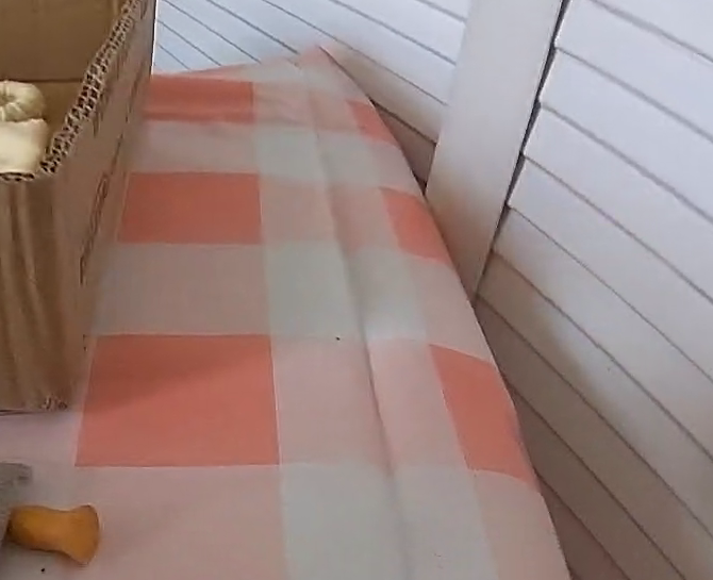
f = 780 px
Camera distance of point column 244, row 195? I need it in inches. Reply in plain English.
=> From the viewpoint of this photo, point column 244, row 195 is 13.1 inches away.
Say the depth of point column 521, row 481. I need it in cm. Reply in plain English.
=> In this image, the depth of point column 521, row 481 is roughly 22.5 centimeters.
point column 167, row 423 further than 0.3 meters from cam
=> no
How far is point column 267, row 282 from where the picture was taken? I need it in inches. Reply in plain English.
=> The distance between the lens and point column 267, row 282 is 11.1 inches.
